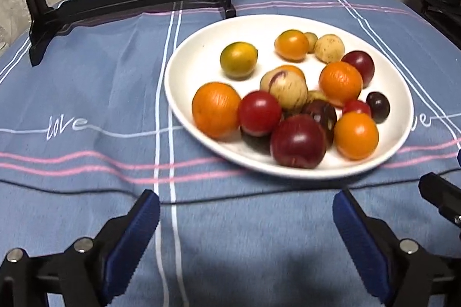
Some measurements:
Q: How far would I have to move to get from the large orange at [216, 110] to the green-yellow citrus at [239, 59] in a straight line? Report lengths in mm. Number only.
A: 90
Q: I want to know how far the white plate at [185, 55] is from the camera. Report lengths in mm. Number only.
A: 280
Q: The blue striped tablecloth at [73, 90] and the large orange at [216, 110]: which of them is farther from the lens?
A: blue striped tablecloth
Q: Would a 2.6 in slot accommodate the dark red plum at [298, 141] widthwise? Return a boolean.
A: True
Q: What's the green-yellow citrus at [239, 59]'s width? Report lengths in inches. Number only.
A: 1.5
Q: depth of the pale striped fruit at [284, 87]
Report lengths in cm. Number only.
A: 19.7
